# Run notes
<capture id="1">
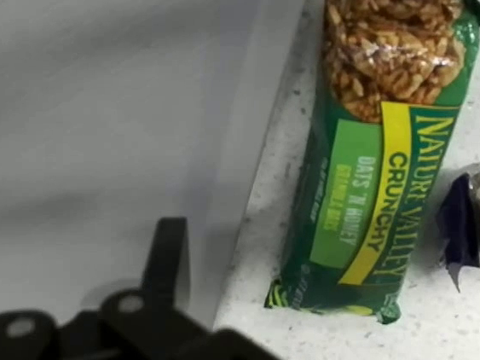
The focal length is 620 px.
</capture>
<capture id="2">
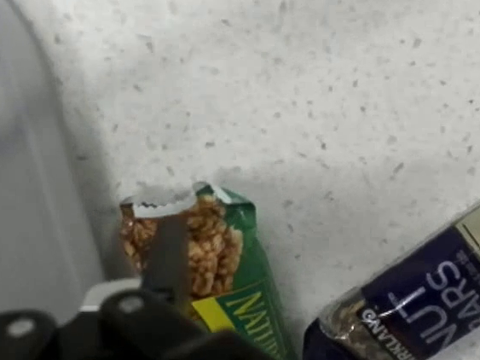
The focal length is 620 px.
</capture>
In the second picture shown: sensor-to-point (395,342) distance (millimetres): 214
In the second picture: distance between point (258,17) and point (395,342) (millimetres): 119
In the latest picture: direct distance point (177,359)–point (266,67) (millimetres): 122
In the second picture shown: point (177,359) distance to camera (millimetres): 93
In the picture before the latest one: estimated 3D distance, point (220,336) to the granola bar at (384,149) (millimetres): 99
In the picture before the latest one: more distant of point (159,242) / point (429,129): point (429,129)
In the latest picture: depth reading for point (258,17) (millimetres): 190
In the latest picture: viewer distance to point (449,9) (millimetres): 189
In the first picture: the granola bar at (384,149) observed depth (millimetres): 179
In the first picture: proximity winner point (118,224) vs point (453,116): point (453,116)
